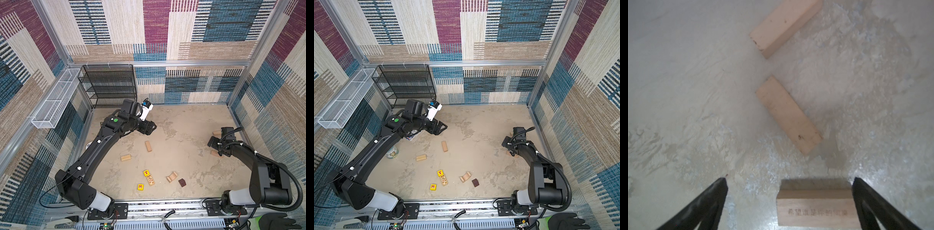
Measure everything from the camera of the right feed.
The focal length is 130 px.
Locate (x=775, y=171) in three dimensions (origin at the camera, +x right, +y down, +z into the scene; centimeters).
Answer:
(-0.6, 5.7, 14.0)

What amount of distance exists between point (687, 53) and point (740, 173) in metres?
0.150

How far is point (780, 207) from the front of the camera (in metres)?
0.125

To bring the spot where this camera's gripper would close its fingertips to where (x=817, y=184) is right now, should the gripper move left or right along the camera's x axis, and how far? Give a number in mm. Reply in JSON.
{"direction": "right", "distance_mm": 32}

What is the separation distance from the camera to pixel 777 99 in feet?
0.406

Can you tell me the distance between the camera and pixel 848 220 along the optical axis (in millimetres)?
112

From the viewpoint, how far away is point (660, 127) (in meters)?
0.175

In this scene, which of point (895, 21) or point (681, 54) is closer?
point (895, 21)

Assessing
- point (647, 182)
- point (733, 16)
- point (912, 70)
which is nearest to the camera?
point (912, 70)

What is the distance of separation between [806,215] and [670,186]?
0.548 feet

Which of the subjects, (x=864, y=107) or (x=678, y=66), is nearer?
(x=864, y=107)

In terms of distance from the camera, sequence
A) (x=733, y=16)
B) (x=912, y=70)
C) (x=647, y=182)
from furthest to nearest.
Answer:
(x=647, y=182), (x=733, y=16), (x=912, y=70)

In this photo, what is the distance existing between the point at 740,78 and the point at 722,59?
31 millimetres

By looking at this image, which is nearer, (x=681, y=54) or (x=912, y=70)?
(x=912, y=70)

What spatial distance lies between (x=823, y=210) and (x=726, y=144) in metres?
0.118

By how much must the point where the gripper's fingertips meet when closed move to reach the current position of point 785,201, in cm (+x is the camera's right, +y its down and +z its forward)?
(-0.1, 2.7, 2.8)

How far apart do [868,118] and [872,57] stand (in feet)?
0.180

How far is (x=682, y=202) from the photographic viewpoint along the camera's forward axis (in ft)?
0.547

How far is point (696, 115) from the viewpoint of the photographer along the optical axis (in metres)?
0.163

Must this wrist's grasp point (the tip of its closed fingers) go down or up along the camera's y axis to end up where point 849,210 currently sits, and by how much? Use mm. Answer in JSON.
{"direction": "down", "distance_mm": 29}

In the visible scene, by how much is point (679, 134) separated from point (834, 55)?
0.200 meters

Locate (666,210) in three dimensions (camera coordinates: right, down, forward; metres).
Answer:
(-0.140, 0.110, 0.172)

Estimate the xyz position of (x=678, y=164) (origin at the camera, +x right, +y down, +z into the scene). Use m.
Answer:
(-0.125, 0.056, 0.168)

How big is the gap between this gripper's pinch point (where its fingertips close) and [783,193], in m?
0.043

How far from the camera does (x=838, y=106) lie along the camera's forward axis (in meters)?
0.124

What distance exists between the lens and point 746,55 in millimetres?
148

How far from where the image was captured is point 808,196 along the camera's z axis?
12.0 cm
